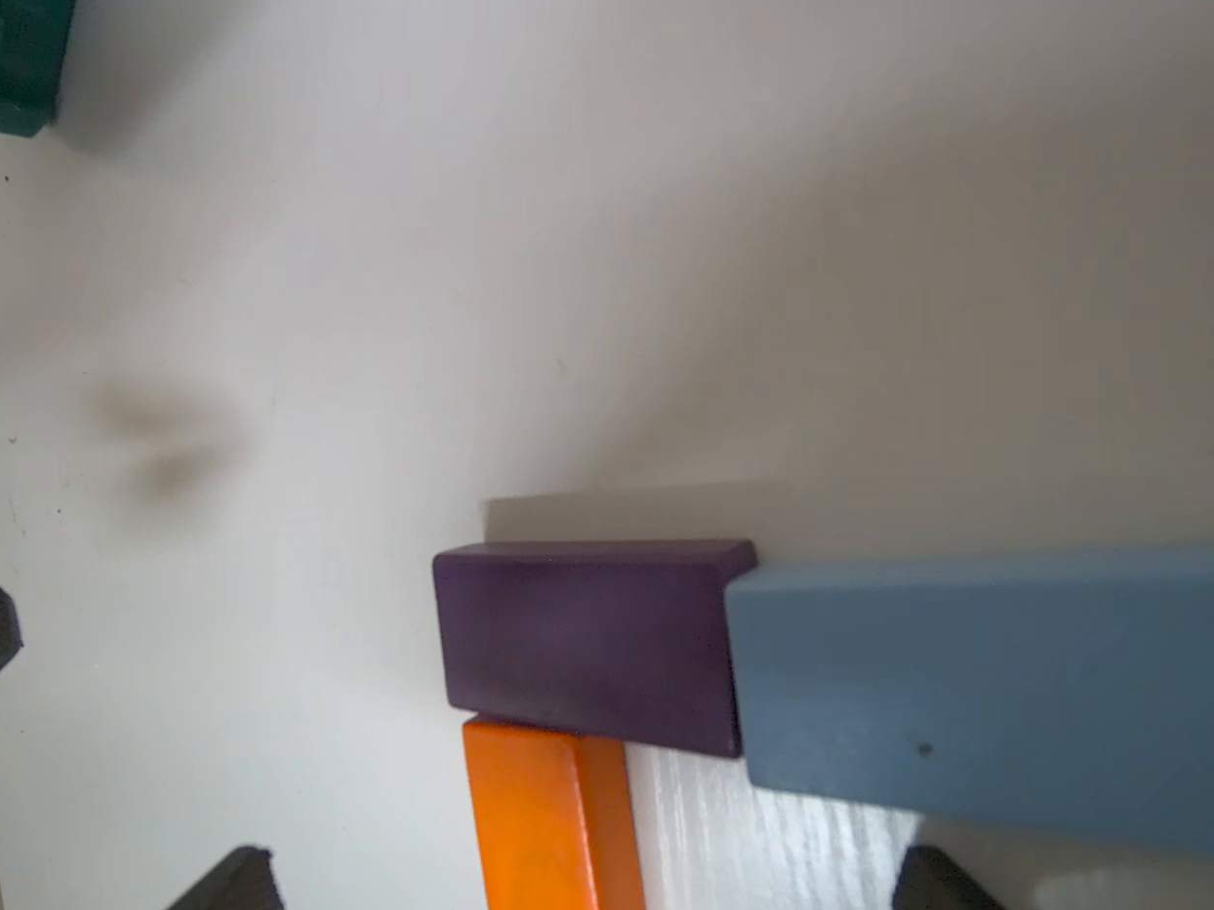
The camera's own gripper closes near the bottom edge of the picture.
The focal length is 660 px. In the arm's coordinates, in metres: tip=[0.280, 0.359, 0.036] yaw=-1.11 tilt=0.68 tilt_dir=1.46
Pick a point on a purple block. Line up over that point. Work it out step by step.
Purple block: at (588, 645)
Going straight down, the gripper lands at: (674, 801)
Error right in the image ≈ -0.010 m
Error up in the image ≈ 0.029 m
Image right, in the arm's axes = (cos(yaw), sin(yaw)) = (cos(-1.11), sin(-1.11)) = (0.445, -0.896)
Image up, in the arm's axes = (-sin(yaw), cos(yaw)) = (0.896, 0.445)
Move = error right × image right + error up × image up = -0.010 × (0.445, -0.896) + 0.029 × (0.896, 0.445) = (0.022, 0.022) m
Target = tip + move = (0.280, 0.359) + (0.022, 0.022) = (0.302, 0.381) m
Distance to move = √(0.022² + 0.022²) = 0.031 m
Lined up before the move (within 0.02 m)? 0.031 ≥ 0.02, so no
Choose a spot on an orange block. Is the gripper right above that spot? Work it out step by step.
Orange block: at (564, 909)
Going straight down, the gripper lands at: (674, 801)
Error right in the image ≈ -0.017 m
Error up in the image ≈ -0.021 m
Image right, in the arm's axes = (cos(yaw), sin(yaw)) = (cos(-1.11), sin(-1.11)) = (0.445, -0.896)
Image up, in the arm's axes = (-sin(yaw), cos(yaw)) = (0.896, 0.445)
Move = error right × image right + error up × image up = -0.017 × (0.445, -0.896) + (-0.021) × (0.896, 0.445) = (-0.026, 0.006) m
Target = tip + move = (0.280, 0.359) + (-0.026, 0.006) = (0.254, 0.365) m
Distance to move = √((-0.026)² + 0.006²) = 0.027 m
Lined up (within 0.02 m)? 0.027 ≥ 0.02, so no
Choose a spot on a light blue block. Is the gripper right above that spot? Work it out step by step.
Light blue block: at (1037, 696)
Going straight down, the gripper lands at: (674, 801)
Error right in the image ≈ 0.052 m
Error up in the image ≈ 0.033 m
Image right, in the arm's axes = (cos(yaw), sin(yaw)) = (cos(-1.11), sin(-1.11)) = (0.445, -0.896)
Image up, in the arm's axes = (-sin(yaw), cos(yaw)) = (0.896, 0.445)
Move = error right × image right + error up × image up = 0.052 × (0.445, -0.896) + 0.033 × (0.896, 0.445) = (0.053, -0.032) m
Target = tip + move = (0.280, 0.359) + (0.053, -0.032) = (0.333, 0.327) m
Distance to move = √(0.053² + (-0.032)²) = 0.062 m
Lined up (within 0.02 m)? 0.062 ≥ 0.02, so no
